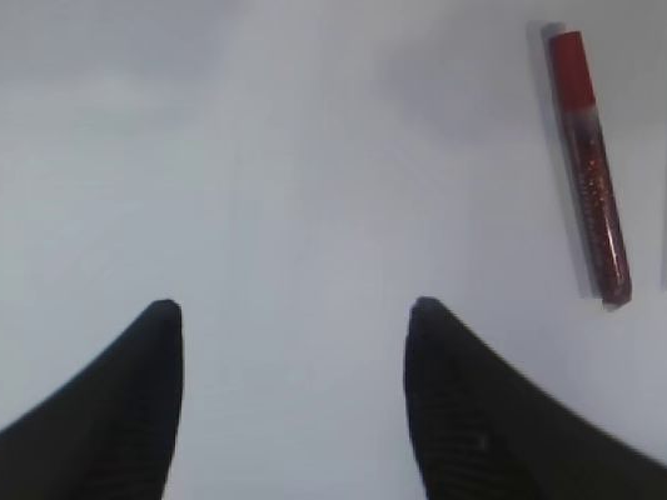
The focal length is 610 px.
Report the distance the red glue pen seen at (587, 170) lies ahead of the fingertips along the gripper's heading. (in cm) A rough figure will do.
15
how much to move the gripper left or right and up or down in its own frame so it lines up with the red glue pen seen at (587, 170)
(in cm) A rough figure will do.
right 13, down 2
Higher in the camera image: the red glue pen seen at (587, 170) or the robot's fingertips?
the red glue pen seen at (587, 170)
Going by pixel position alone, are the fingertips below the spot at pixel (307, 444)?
no
